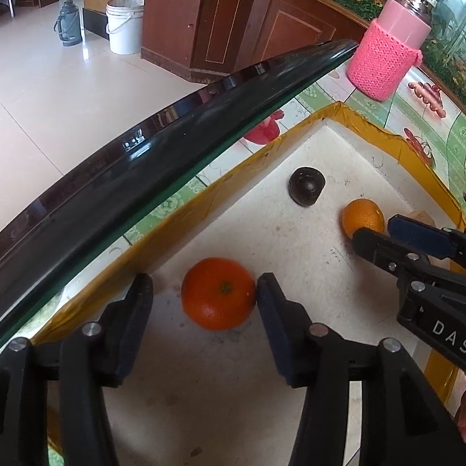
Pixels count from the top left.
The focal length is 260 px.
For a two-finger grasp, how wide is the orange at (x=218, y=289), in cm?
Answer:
3.3 cm
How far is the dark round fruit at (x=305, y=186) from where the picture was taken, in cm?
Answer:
15.5 cm
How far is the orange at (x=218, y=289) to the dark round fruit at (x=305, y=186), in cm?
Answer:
9.0 cm
